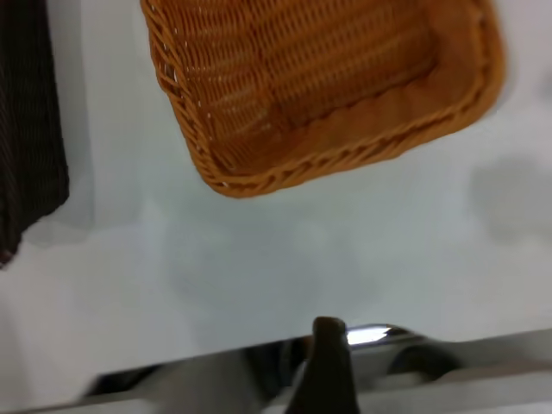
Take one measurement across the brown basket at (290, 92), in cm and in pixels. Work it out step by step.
Real span ~ 20.7 cm
Opposite edges: (170, 98), (495, 98)
Span in pixels = 495 - 170 = 325 px
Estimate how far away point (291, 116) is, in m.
0.417
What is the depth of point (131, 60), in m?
0.478
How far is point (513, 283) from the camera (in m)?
0.377
